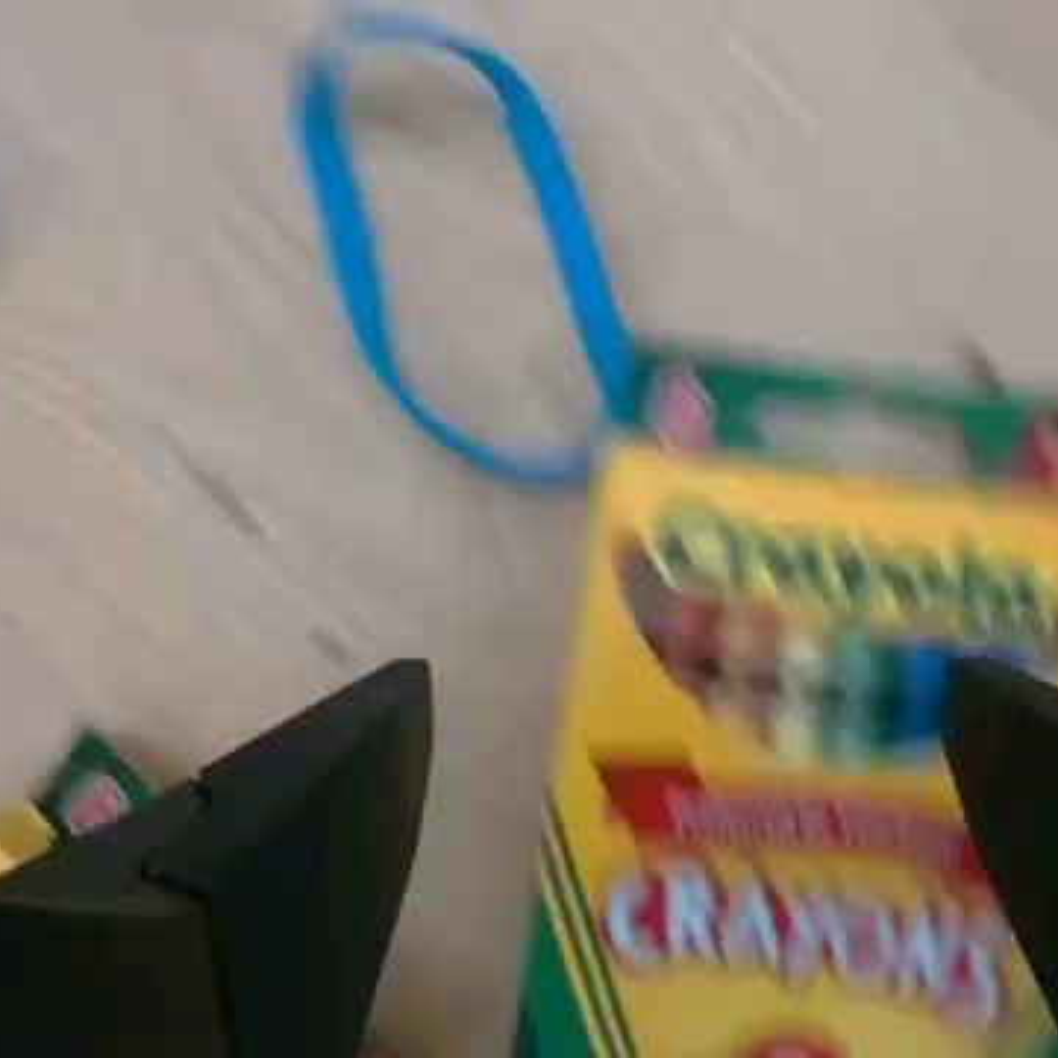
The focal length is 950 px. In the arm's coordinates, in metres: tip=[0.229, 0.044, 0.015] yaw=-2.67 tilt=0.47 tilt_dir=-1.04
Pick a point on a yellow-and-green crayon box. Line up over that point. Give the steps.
Yellow-and-green crayon box: pixel (868, 794)
Spot straight below the gripper: (676, 684)
Gap right in the image: about 0.025 m
Gap up in the image: about -0.014 m
Image right, in the arm's axes = (cos(yaw), sin(yaw)) = (cos(-2.67), sin(-2.67)) = (-0.891, -0.454)
Image up, in the arm's axes = (-sin(yaw), cos(yaw)) = (0.454, -0.891)
Move = gap right * image right + gap up * image up = 0.025 * (-0.891, -0.454) + (-0.014) * (0.454, -0.891) = (-0.029, 0.001) m
Goal = tip + move = (0.229, 0.044) + (-0.029, 0.001) = (0.200, 0.045) m
Distance to move = sqrt((-0.029)^2 + 0.001^2) = 0.029 m
Lined up to begin with (within 0.02 m)? 0.029 >= 0.02, so no
